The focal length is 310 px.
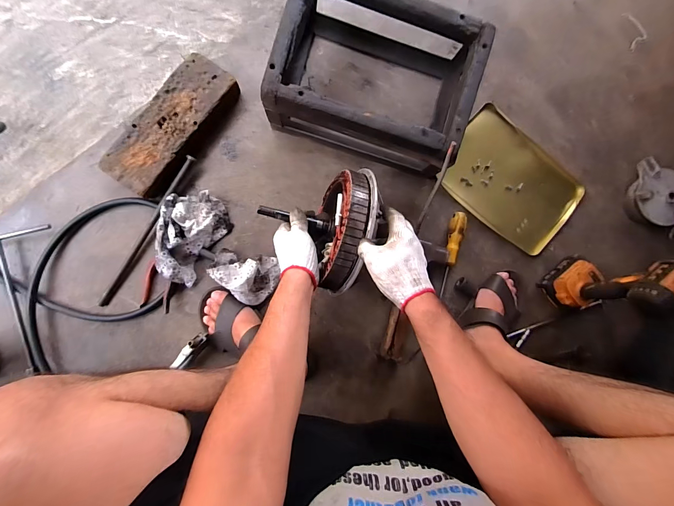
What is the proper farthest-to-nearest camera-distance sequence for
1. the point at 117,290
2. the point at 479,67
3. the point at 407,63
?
the point at 407,63, the point at 117,290, the point at 479,67

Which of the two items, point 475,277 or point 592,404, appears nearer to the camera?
point 592,404

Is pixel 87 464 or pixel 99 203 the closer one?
pixel 87 464

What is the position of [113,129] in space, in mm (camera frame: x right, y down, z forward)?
(-464, -256, 650)

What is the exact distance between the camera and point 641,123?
775mm

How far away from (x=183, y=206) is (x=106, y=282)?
234mm

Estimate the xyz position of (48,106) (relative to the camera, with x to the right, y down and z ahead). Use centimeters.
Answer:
(-60.9, -30.9, 66.1)

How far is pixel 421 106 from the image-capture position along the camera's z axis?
0.701m

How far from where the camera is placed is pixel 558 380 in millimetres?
443

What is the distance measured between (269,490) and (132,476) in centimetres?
11.2

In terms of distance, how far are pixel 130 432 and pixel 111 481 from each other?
34 mm

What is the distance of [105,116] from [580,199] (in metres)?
1.065

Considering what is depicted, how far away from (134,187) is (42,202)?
0.217 meters

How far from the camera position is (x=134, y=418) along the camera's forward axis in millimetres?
276

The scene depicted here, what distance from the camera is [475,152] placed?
27.80 inches

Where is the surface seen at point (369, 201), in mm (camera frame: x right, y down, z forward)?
(48, -77, 465)

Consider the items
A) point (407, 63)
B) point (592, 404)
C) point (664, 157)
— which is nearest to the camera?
point (592, 404)

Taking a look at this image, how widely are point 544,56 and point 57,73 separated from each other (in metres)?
1.094

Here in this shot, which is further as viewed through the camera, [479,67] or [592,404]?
[479,67]

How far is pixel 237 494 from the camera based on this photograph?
259mm

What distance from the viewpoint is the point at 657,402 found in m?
0.346

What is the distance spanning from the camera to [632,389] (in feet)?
1.225

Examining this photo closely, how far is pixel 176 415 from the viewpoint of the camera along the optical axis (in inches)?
11.94
